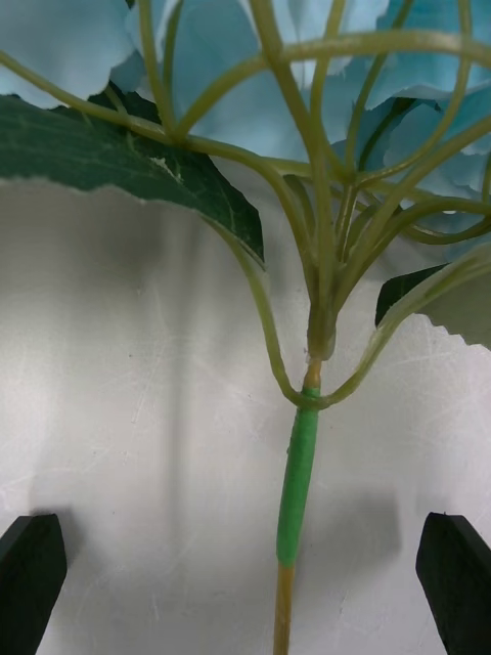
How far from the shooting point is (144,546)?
106 mm

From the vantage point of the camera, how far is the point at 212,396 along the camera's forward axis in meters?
0.103

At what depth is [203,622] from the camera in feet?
0.362

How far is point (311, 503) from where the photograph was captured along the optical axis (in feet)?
0.360

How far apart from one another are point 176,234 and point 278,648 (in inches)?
4.70

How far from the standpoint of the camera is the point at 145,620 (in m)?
0.109

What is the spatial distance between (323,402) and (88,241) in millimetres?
72

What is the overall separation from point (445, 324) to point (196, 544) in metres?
0.089

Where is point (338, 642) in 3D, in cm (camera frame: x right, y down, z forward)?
(2.8, 9.1, 11.5)

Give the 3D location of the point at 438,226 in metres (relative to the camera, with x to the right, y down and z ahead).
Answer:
(0.053, -0.027, 0.107)

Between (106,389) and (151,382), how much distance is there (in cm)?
1.1

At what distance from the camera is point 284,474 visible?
4.24 inches

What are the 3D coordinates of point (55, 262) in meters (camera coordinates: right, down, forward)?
(-0.045, -0.016, 0.096)

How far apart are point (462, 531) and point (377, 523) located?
27 mm

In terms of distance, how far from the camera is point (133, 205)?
3.81 inches

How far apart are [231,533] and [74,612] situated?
1.85 inches

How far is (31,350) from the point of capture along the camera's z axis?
9.7 centimetres

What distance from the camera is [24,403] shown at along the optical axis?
9.9 centimetres
